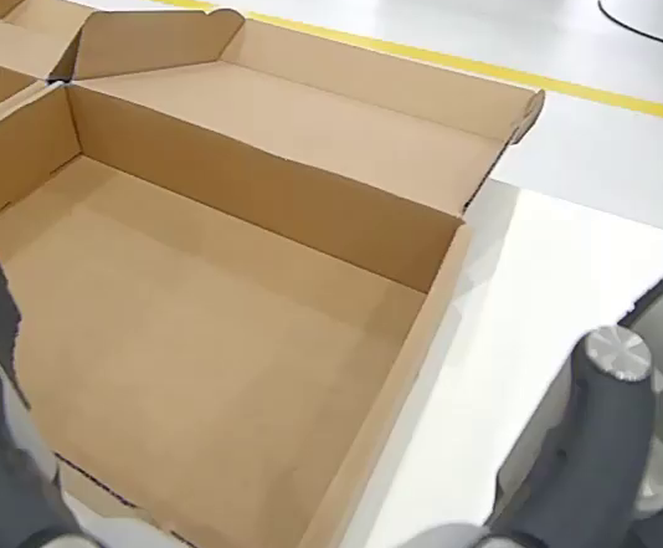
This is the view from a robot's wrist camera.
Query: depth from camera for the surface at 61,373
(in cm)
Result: 34.9 centimetres
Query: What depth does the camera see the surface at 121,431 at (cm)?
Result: 32.7 centimetres
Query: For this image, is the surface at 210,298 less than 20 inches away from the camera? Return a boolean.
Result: true
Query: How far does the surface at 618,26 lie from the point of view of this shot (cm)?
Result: 221.5 centimetres
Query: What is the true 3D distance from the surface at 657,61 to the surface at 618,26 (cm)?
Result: 30.1 centimetres
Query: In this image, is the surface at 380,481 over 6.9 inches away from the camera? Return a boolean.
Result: true
